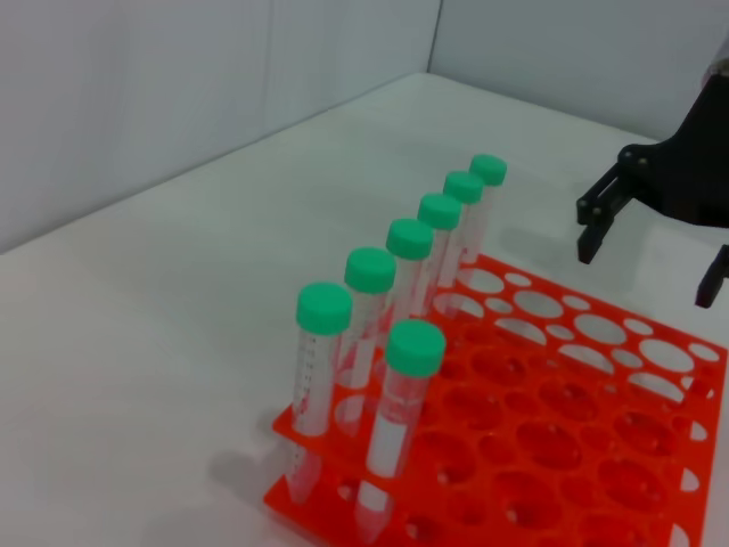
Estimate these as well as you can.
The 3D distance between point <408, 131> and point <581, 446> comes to 50 cm.
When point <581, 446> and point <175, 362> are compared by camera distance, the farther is point <175, 362>.
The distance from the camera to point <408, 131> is 75 cm.
